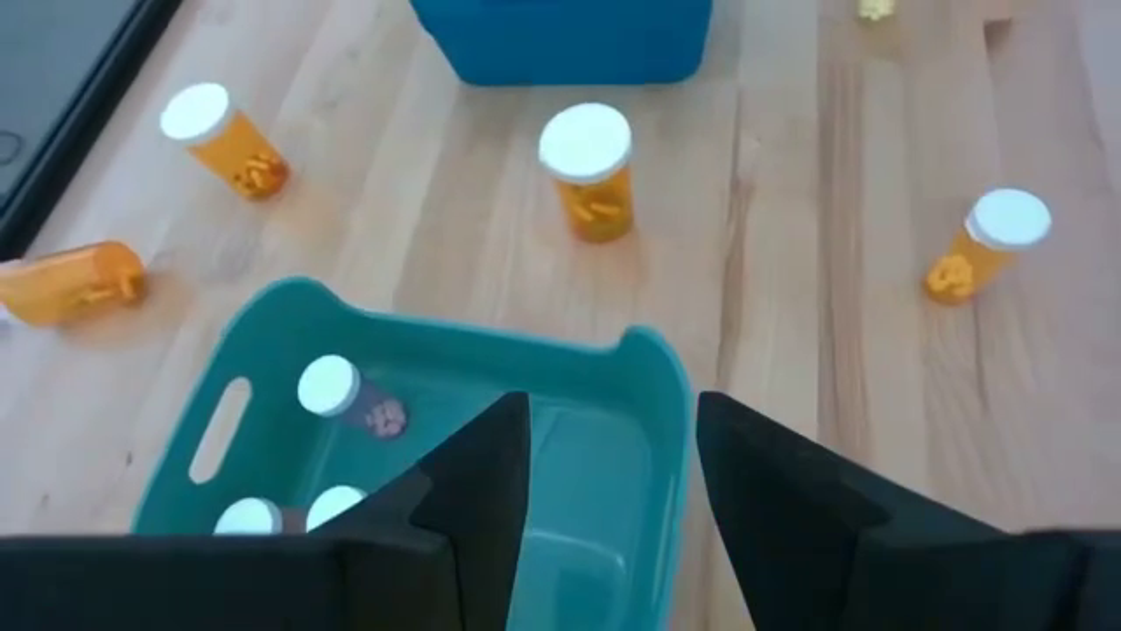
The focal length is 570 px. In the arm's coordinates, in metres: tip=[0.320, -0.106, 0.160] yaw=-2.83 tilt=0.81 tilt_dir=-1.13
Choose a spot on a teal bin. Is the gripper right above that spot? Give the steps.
Teal bin: pixel (608, 393)
Going straight down, the gripper lands at: (638, 521)
Offset right in the picture ≈ -0.010 m
Offset up in the picture ≈ 0.057 m
Picture right, in the arm's axes = (cos(yaw), sin(yaw)) = (cos(-2.83), sin(-2.83)) = (-0.952, -0.307)
Picture up, in the arm's axes = (-sin(yaw), cos(yaw)) = (0.307, -0.952)
Move = offset right × picture right + offset up × picture up = -0.010 × (-0.952, -0.307) + 0.057 × (0.307, -0.952) = (0.027, -0.051) m
New position = tip + move = (0.320, -0.106) + (0.027, -0.051) = (0.347, -0.157) m
Distance to move = √(0.027² + (-0.051)²) = 0.058 m
Lined up (within 0.02 m)? 0.058 ≥ 0.02, so no
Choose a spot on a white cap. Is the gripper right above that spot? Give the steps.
White cap: pixel (585, 137)
Going straight down, the gripper lands at: (638, 521)
Offset right in the picture ≈ -0.013 m
Offset up in the picture ≈ 0.168 m
Picture right, in the arm's axes = (cos(yaw), sin(yaw)) = (cos(-2.83), sin(-2.83)) = (-0.952, -0.307)
Picture up, in the arm's axes = (-sin(yaw), cos(yaw)) = (0.307, -0.952)
Move = offset right × picture right + offset up × picture up = -0.013 × (-0.952, -0.307) + 0.168 × (0.307, -0.952) = (0.064, -0.156) m
New position = tip + move = (0.320, -0.106) + (0.064, -0.156) = (0.384, -0.262) m
Distance to move = √(0.064² + (-0.156)²) = 0.169 m
Lined up (within 0.02 m)? 0.169 ≥ 0.02, so no
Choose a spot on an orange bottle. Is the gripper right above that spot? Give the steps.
Orange bottle: pixel (60, 288)
Going straight down, the gripper lands at: (638, 521)
Offset right in the picture ≈ -0.341 m
Offset up in the picture ≈ 0.137 m
Picture right, in the arm's axes = (cos(yaw), sin(yaw)) = (cos(-2.83), sin(-2.83)) = (-0.952, -0.307)
Picture up, in the arm's axes = (-sin(yaw), cos(yaw)) = (0.307, -0.952)
Move = offset right × picture right + offset up × picture up = -0.341 × (-0.952, -0.307) + 0.137 × (0.307, -0.952) = (0.367, -0.026) m
New position = tip + move = (0.320, -0.106) + (0.367, -0.026) = (0.687, -0.132) m
Distance to move = √(0.367² + (-0.026)²) = 0.368 m
Lined up (within 0.02 m)? 0.368 ≥ 0.02, so no
